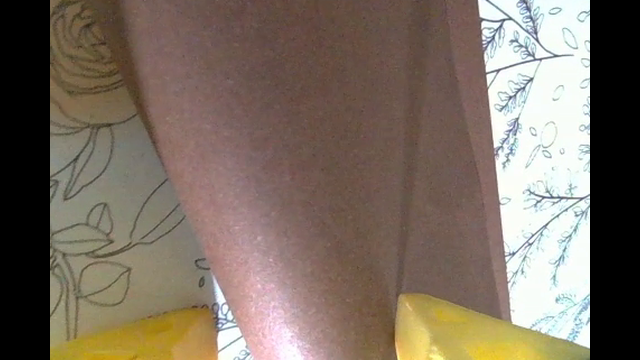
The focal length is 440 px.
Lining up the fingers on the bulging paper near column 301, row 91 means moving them 0 mm to the left and 46 mm up.
